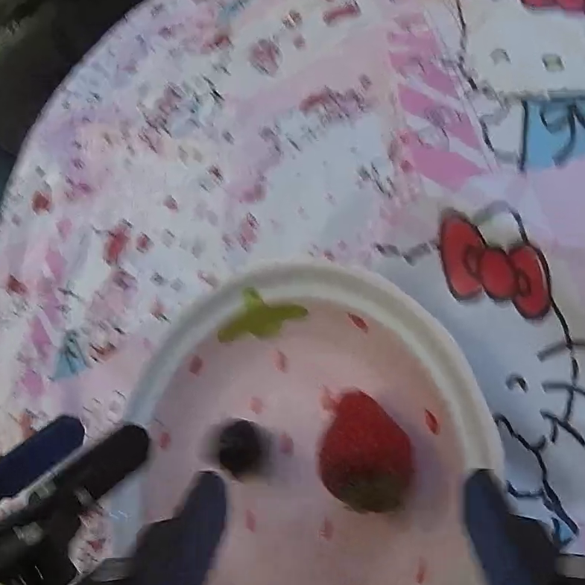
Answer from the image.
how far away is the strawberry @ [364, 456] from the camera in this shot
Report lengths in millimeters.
148 millimeters

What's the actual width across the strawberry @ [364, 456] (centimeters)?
3.4 centimeters

